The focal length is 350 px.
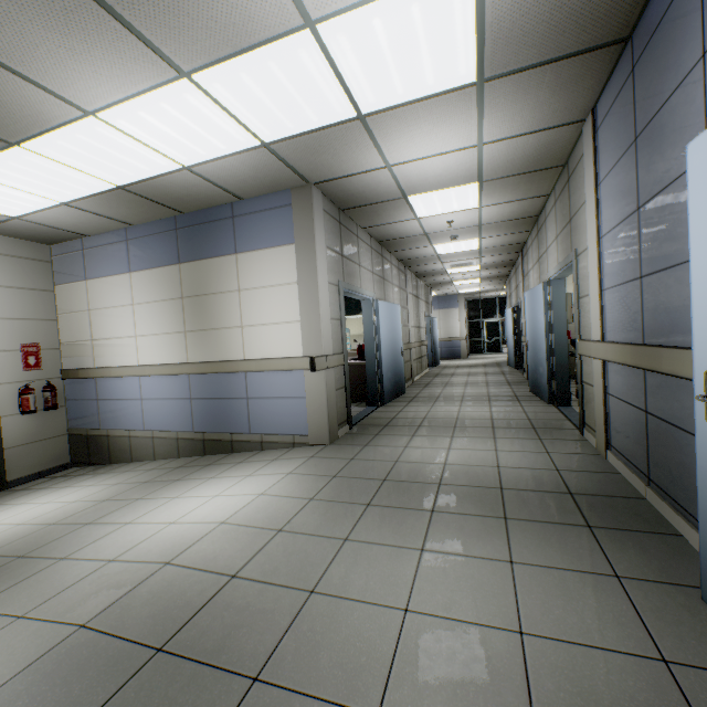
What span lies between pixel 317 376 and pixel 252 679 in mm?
3284

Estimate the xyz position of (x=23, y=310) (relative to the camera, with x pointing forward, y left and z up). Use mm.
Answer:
(5711, 5327, 687)

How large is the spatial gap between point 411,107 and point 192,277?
3660mm

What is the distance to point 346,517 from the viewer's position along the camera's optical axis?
2.62m

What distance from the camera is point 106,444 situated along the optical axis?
5.91 meters

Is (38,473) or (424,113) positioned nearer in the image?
(424,113)

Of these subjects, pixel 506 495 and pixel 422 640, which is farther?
pixel 506 495

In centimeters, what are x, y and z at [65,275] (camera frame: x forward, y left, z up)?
(605, 492, 133)

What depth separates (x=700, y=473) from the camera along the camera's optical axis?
5.10 ft

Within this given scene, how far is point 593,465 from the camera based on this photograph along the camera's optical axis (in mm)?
3279

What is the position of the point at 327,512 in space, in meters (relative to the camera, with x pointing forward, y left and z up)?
(2.73, 0.20, -1.22)

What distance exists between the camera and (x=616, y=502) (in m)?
2.58

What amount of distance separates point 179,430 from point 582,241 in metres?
5.89

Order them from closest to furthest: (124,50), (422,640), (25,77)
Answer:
(422,640) < (124,50) < (25,77)

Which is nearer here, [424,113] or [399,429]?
[424,113]

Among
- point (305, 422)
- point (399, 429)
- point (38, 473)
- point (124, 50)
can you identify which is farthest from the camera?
point (38, 473)

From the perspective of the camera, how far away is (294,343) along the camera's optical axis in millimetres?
4637

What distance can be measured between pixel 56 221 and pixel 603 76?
6653 millimetres

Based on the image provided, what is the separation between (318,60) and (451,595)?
344 cm

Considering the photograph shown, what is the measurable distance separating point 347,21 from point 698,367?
107 inches

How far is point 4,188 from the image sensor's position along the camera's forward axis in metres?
4.01

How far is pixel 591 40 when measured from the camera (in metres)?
2.48

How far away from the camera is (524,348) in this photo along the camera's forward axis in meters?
9.61
